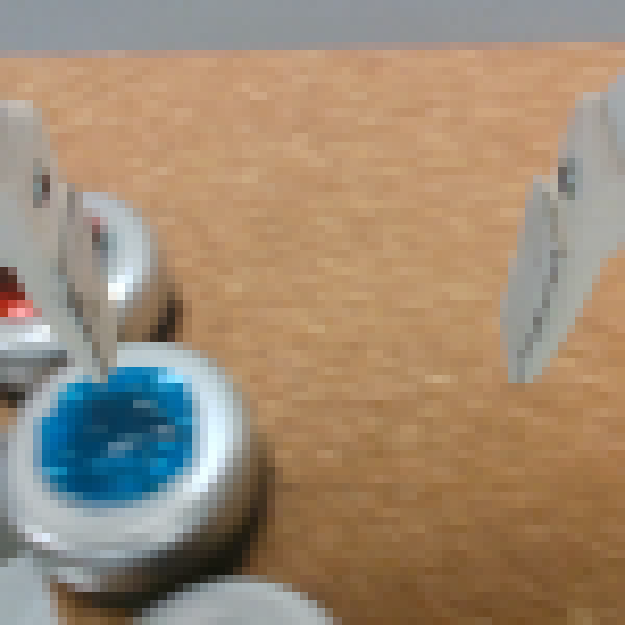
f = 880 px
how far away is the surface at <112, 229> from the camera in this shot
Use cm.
27.9
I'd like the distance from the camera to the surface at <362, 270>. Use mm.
298
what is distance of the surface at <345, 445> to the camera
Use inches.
10.2
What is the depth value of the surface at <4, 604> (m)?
0.690
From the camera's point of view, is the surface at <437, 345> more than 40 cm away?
No.
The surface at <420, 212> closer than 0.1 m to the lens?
No.
